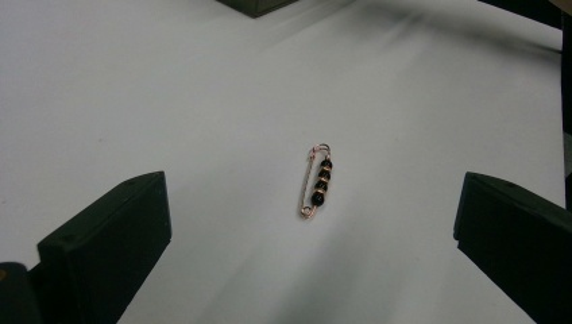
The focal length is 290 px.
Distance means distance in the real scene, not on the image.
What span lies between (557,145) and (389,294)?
0.728ft

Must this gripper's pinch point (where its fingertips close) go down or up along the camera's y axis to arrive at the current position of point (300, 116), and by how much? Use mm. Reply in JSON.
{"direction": "up", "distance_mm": 41}

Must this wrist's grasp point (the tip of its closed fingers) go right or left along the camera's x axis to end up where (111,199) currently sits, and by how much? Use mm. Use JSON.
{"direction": "left", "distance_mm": 53}

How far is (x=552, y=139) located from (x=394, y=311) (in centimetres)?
22.9

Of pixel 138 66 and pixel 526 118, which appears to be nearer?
pixel 138 66

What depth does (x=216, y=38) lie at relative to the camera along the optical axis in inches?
10.38

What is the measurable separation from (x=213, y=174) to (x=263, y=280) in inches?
2.59

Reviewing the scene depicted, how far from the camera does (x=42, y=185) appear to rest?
5.82 inches

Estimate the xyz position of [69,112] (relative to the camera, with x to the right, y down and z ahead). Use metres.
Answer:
(-0.135, -0.031, 0.181)

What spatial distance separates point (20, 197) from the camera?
0.466ft

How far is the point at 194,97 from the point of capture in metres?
0.21

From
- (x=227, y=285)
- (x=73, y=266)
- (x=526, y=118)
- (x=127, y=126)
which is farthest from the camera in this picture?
(x=526, y=118)

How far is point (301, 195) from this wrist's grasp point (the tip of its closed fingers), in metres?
0.06

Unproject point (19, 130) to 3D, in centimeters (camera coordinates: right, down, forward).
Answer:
(-15.3, -1.8, 16.7)

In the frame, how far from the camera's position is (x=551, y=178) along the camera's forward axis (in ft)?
0.71

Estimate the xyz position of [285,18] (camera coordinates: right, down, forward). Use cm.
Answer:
(-0.1, -15.4, 31.1)

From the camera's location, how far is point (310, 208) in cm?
16.2

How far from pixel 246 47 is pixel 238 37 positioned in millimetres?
20

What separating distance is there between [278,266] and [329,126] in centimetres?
11.1

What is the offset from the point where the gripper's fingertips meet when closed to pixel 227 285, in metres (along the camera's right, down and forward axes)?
(-0.036, 0.048, 0.019)

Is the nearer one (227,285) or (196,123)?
(227,285)

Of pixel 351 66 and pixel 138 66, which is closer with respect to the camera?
pixel 138 66

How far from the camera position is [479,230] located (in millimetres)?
79

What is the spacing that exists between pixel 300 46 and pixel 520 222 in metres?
0.25

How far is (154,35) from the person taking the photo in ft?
0.82

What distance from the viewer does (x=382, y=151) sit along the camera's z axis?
0.20 meters

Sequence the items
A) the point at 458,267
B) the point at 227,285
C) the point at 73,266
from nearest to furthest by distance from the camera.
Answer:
the point at 73,266, the point at 227,285, the point at 458,267
